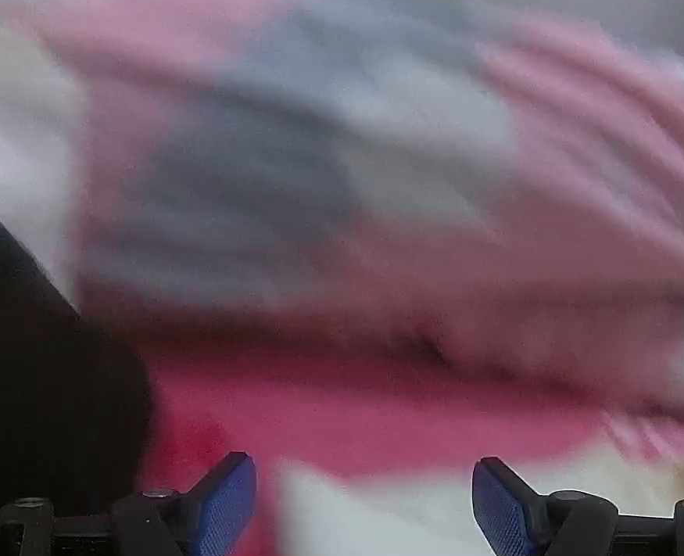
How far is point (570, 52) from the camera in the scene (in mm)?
403

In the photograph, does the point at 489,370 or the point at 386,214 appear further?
the point at 489,370

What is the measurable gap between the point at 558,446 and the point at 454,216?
0.232 metres

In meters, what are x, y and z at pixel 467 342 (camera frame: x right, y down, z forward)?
(0.115, 0.058, 0.524)

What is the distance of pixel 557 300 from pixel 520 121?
196 millimetres

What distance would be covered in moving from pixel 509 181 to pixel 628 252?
0.135 meters

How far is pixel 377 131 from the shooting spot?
0.370 metres

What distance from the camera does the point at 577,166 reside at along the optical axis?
0.399 meters

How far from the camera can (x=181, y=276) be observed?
15.32 inches

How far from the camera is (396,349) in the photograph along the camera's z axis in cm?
54.0

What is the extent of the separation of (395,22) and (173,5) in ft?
0.508

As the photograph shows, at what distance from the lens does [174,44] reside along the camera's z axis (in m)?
0.353

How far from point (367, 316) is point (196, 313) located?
0.147 metres

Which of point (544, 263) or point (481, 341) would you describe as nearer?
point (544, 263)

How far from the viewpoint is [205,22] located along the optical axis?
1.192 feet

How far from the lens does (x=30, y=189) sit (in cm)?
28.9

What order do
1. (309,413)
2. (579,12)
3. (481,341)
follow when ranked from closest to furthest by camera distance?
(309,413)
(481,341)
(579,12)

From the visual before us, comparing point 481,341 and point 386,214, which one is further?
point 481,341

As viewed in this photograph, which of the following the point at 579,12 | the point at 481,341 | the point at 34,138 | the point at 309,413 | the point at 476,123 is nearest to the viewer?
the point at 34,138

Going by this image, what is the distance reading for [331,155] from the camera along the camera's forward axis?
1.220ft

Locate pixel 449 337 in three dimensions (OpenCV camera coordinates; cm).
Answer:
(9.7, 5.3, 52.3)

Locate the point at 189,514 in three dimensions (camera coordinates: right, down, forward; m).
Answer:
(-0.028, 0.043, 0.099)

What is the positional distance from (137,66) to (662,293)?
1.672 feet
